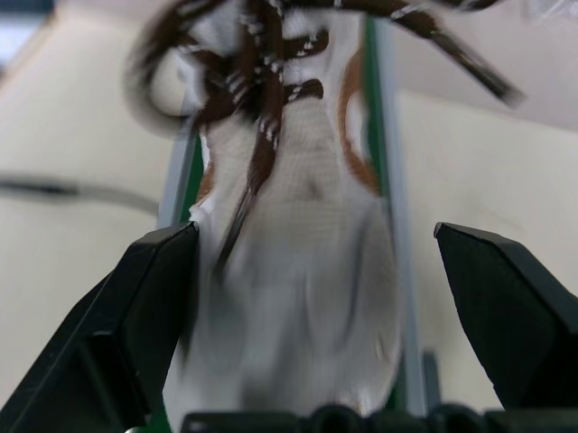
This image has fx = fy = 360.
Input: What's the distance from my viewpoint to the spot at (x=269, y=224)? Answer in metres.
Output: 0.090 m.
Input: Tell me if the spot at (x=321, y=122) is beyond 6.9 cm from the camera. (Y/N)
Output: Y.
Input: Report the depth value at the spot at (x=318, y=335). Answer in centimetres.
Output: 8.3 cm.
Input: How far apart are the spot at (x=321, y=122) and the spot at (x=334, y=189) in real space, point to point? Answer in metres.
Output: 0.021 m.
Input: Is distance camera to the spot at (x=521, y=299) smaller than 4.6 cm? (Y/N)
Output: N.
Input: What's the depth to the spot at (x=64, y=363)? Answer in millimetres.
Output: 56 mm.
